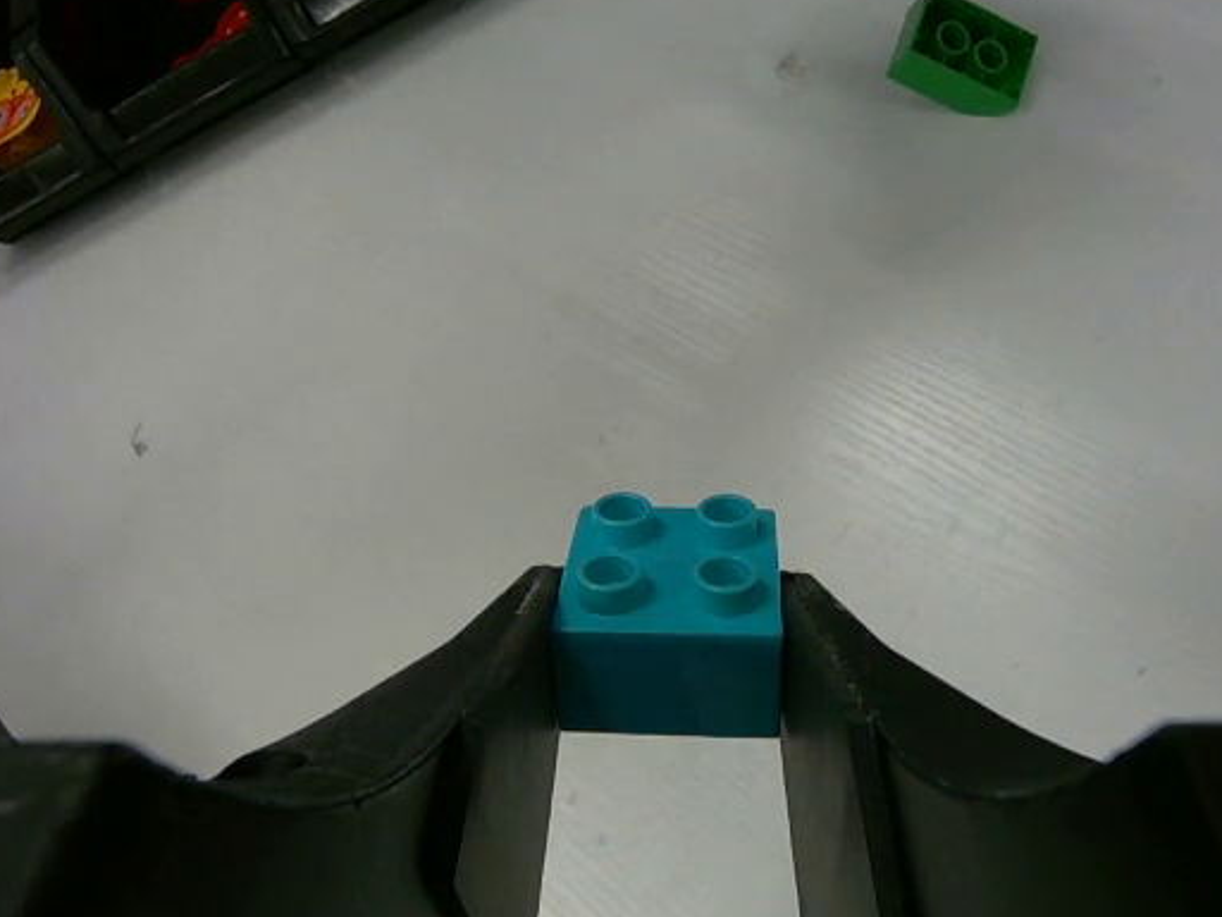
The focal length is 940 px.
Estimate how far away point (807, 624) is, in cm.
11.6
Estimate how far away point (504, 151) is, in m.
0.436
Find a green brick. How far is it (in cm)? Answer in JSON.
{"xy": [963, 51], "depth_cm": 34.8}
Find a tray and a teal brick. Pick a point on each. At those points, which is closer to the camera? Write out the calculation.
Tray: at (8, 223), depth ~ 51.2 cm
Teal brick: at (671, 617), depth ~ 12.7 cm
Comparison: 12.7 < 51.2
Answer: teal brick
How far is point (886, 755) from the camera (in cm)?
7.6
